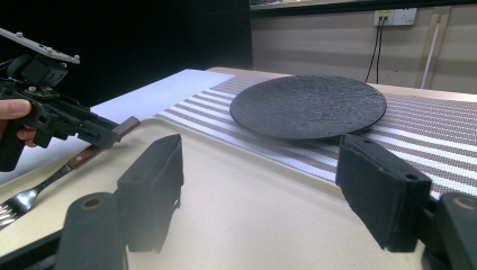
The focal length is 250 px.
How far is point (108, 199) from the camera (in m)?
0.064
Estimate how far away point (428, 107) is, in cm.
32.8
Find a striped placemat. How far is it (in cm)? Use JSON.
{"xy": [424, 129], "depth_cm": 28.4}
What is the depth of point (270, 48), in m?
1.627
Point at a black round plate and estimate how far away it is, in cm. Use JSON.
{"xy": [297, 107], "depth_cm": 36.2}
